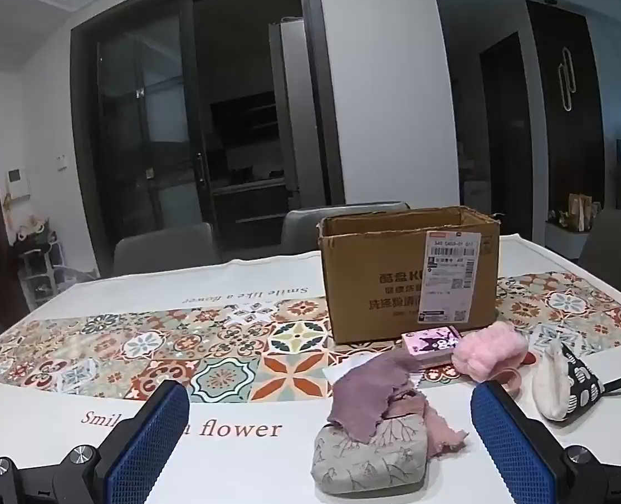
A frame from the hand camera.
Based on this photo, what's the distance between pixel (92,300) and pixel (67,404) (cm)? about 50.0 cm
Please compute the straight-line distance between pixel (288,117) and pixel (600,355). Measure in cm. about 180.5 cm
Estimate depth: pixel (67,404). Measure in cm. about 36.3 cm
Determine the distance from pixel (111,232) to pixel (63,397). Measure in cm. about 185.0 cm
